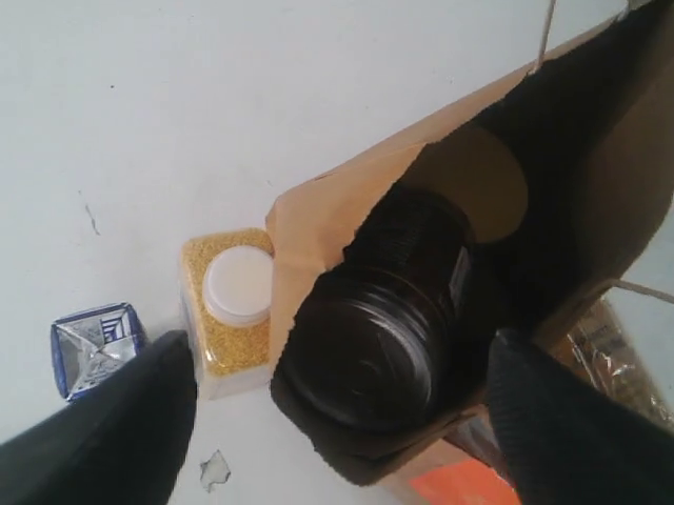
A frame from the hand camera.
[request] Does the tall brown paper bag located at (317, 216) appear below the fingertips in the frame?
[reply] No.
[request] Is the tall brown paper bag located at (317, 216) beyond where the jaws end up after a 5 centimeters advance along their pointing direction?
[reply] Yes
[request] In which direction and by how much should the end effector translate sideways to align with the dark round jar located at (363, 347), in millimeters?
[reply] That's 10 millimeters to the right.
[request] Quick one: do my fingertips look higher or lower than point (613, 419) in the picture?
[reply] The fingertips are higher in the picture.
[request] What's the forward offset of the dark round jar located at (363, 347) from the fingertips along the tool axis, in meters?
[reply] Close to 0.09 meters.
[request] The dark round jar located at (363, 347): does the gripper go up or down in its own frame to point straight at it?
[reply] Shift down.
